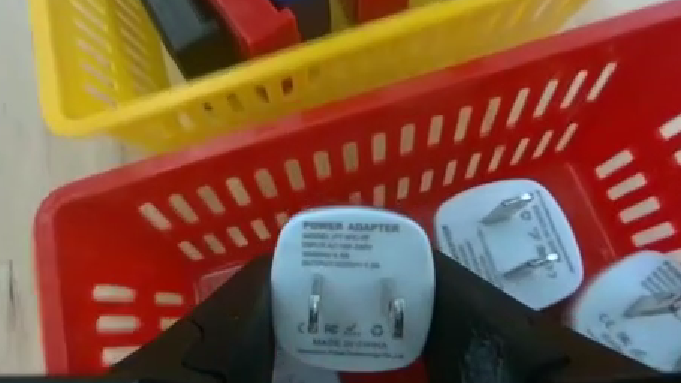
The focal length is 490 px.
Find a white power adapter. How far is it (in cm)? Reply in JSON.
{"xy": [353, 285], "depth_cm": 8.9}
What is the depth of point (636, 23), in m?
0.102
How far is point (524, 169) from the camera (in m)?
0.147
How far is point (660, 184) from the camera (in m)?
0.119
